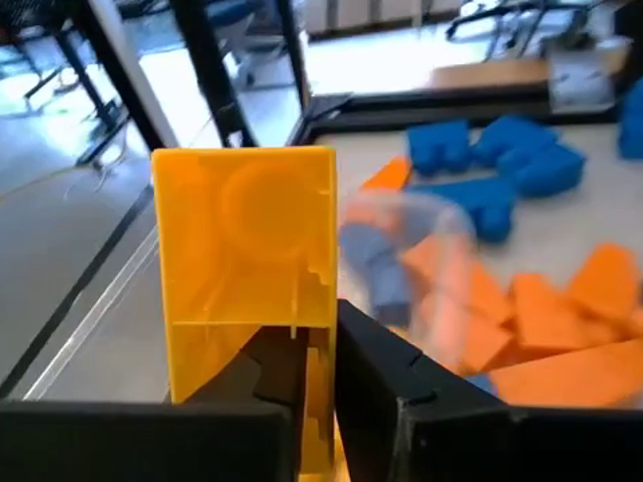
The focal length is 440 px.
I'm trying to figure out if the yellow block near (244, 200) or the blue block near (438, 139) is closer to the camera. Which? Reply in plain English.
Measured from the camera, the closer of the yellow block near (244, 200) and the blue block near (438, 139) is the yellow block.

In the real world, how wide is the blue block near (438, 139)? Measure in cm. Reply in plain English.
The breadth of the blue block near (438, 139) is about 6.0 centimetres.

